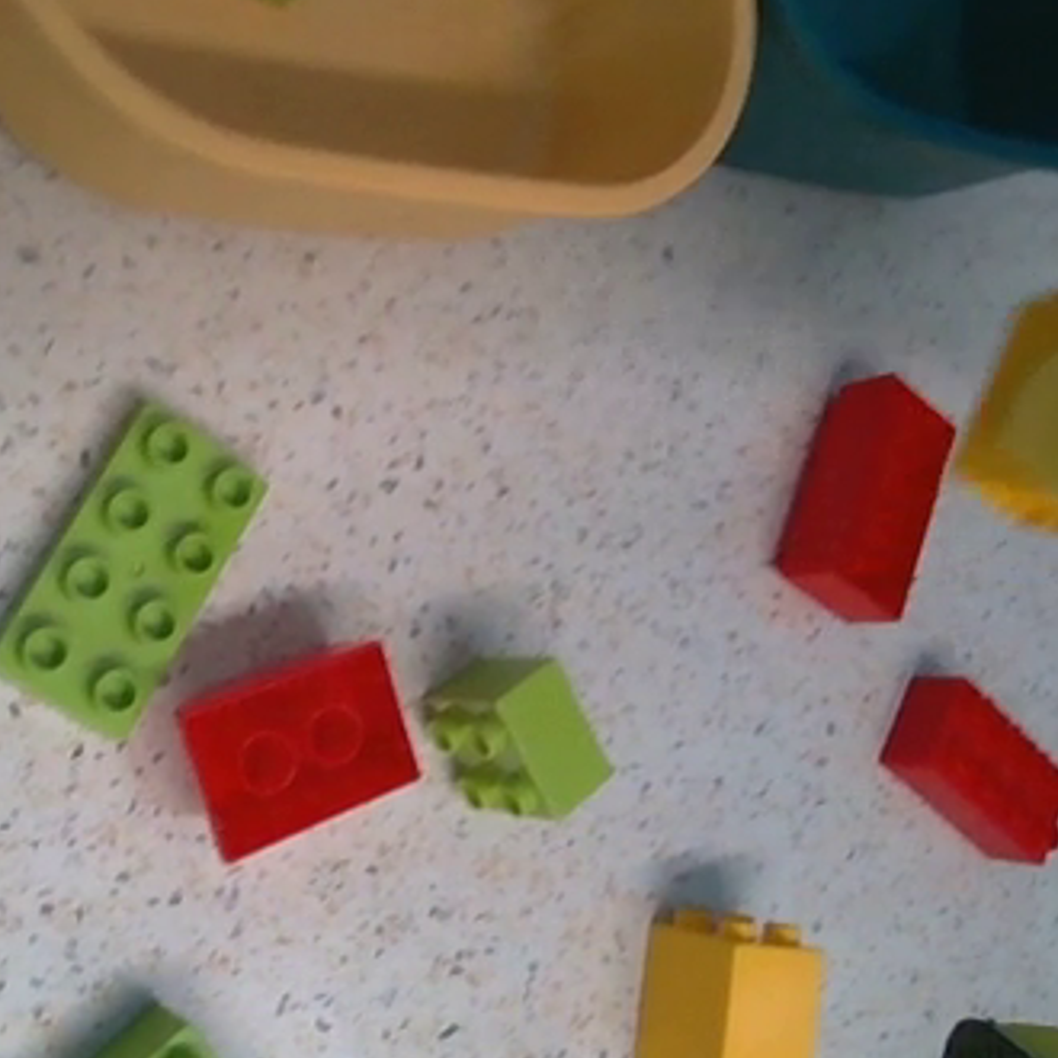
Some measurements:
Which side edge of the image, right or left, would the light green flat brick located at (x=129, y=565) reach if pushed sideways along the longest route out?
right
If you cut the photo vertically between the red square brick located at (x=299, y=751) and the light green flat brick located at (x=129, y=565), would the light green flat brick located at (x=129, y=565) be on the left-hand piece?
yes
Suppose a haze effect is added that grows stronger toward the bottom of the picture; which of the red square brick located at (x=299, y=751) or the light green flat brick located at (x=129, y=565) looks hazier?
the red square brick
